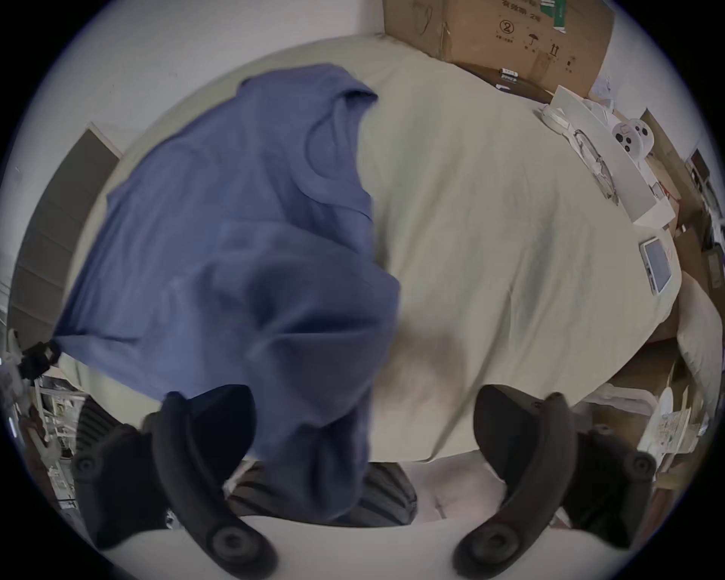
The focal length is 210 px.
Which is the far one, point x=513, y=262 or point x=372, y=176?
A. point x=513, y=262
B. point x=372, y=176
B.
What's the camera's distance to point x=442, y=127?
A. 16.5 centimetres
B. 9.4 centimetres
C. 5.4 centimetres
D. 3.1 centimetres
A.
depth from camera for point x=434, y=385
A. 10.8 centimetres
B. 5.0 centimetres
A.
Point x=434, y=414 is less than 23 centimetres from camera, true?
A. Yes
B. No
A.
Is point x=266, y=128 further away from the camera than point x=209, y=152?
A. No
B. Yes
A.
